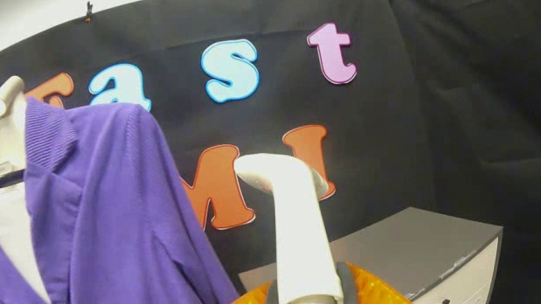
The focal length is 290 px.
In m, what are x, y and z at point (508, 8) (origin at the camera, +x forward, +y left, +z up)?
(0.710, -0.933, 0.708)

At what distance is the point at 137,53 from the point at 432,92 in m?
1.29

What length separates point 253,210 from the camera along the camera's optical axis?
1.01 metres

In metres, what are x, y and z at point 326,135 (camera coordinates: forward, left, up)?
(1.113, -0.219, 0.074)

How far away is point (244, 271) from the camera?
3.253 feet

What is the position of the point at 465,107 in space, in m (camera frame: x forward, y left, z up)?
(1.049, -0.857, 0.238)

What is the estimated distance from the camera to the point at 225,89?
99.5 centimetres

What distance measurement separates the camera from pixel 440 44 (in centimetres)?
108.9

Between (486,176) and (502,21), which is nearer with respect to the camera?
(502,21)

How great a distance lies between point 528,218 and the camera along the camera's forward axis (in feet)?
2.64

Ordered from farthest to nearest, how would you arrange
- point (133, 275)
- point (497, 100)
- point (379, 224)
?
point (497, 100) > point (379, 224) > point (133, 275)

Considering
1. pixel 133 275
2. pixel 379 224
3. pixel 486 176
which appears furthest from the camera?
pixel 486 176

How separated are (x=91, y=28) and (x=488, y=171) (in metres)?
1.79

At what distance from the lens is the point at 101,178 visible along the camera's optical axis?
0.28m

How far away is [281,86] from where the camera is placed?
1.06 metres

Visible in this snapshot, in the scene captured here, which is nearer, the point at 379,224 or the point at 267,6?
the point at 379,224

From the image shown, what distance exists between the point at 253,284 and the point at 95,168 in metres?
0.45

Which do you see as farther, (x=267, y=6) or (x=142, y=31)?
(x=267, y=6)

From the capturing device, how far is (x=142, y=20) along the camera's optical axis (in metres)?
0.91

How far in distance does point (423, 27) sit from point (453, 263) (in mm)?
1268

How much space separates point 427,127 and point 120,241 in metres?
1.38

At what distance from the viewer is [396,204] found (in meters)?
1.18

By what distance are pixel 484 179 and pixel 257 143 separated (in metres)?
1.00
